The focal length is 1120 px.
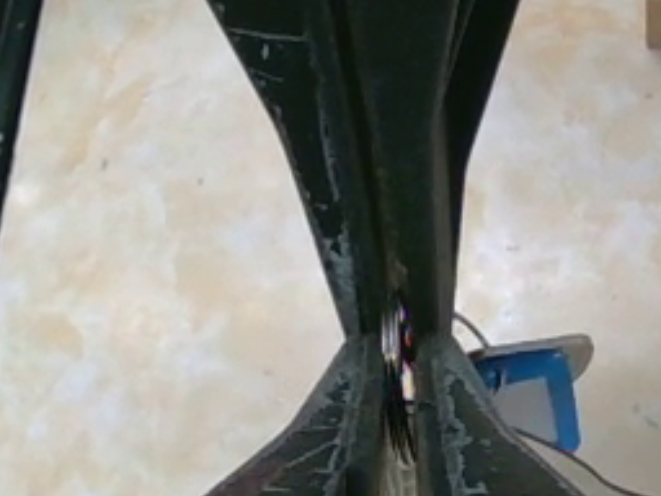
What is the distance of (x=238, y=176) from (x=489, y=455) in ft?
1.066

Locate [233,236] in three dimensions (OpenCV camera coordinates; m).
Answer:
(-0.034, -0.005, 0.407)

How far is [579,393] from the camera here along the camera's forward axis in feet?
1.143

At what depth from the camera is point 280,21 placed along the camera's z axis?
123 millimetres

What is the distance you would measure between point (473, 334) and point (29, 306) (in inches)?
6.36

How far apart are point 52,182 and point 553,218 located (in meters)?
0.191

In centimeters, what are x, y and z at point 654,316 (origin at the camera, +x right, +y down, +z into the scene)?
(10.5, 2.2, 35.4)

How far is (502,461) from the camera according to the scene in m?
0.099

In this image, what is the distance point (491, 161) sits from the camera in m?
0.395

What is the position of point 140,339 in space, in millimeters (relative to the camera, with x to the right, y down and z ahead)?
(-65, 31, 396)

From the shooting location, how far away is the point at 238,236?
1.333 feet

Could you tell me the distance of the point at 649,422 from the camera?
1.111 feet

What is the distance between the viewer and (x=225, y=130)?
42.9 cm

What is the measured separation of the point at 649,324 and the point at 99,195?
20.8 cm

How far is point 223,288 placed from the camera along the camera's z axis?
39.8 cm

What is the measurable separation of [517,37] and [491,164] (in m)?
0.057

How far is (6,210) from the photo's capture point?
0.435 m
